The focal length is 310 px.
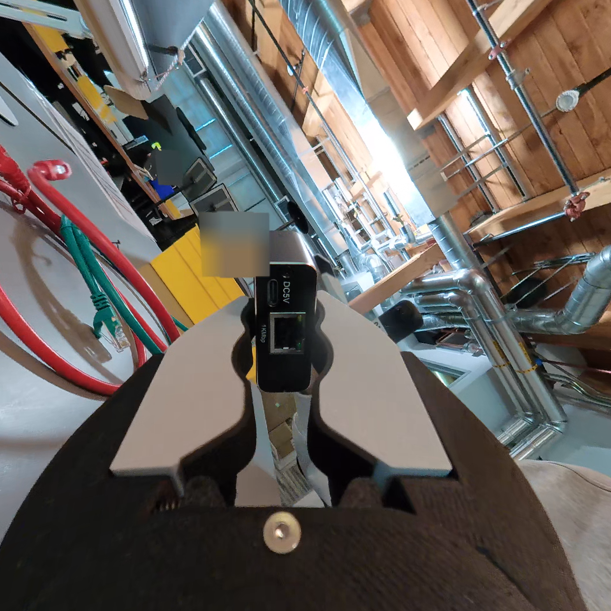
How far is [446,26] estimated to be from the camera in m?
2.76

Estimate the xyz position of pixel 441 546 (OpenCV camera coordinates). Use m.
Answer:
(0.021, 0.037, 0.048)

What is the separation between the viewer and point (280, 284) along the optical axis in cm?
10.6

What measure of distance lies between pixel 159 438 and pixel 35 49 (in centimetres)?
275.6

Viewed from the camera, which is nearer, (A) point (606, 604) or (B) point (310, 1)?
(A) point (606, 604)

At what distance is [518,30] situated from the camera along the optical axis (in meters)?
2.21

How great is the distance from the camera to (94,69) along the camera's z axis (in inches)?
98.01

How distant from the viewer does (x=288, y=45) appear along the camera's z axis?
14.683 ft

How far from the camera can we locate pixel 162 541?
0.150 feet

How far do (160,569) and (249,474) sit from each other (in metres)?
0.29

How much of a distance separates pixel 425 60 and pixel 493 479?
3917 millimetres

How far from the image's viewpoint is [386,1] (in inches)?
120.52

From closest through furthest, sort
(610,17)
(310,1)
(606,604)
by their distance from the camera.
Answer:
(606,604), (610,17), (310,1)

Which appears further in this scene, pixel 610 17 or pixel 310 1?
pixel 310 1

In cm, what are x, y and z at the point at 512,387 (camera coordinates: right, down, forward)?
(192.4, 79.1, 304.9)

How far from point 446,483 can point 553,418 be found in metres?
3.62

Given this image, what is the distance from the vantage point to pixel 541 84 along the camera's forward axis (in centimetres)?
243.7

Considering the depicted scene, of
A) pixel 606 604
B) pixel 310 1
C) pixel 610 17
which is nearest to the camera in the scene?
pixel 606 604

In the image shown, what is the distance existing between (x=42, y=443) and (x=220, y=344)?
3.16 inches

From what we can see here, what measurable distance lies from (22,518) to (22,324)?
4.16 inches

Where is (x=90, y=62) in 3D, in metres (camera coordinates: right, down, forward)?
(-1.697, -1.891, 2.448)

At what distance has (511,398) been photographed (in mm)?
3109
